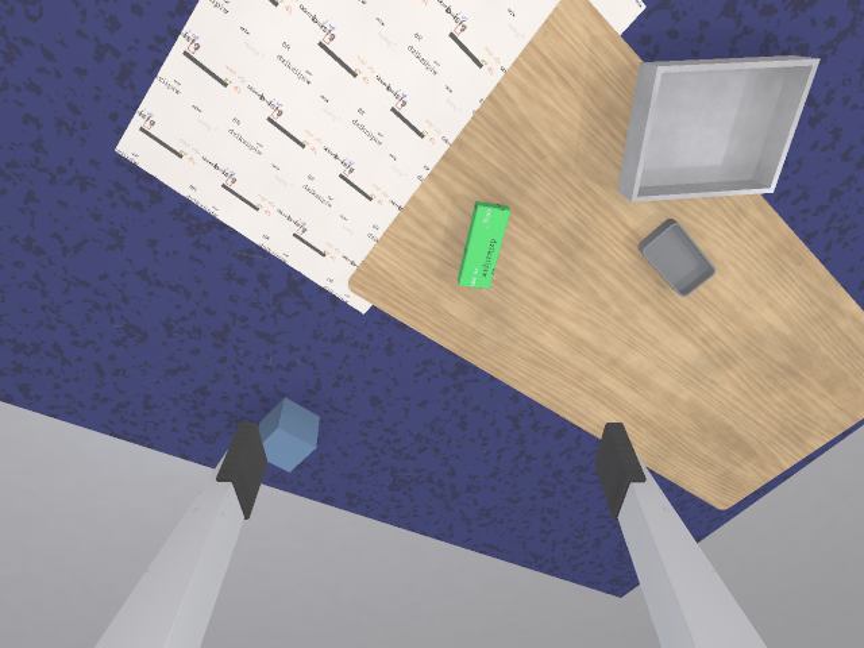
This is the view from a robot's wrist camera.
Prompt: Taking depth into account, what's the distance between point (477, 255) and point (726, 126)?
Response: 20.5 cm

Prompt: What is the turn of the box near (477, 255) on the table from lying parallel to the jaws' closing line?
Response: 80°

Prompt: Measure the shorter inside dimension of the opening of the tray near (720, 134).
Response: 8.2 cm

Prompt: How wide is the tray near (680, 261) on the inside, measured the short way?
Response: 3.3 cm

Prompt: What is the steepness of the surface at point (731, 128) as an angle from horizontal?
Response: 0°

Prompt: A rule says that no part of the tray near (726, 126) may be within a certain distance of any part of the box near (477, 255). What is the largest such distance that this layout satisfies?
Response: 8.7 cm

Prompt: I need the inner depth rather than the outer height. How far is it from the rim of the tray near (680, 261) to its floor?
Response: 0.8 cm

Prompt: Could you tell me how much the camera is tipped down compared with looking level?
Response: 57°

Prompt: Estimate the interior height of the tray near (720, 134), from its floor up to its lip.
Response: 2.1 cm

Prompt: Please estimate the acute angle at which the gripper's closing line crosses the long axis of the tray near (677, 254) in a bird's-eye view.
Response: 44°

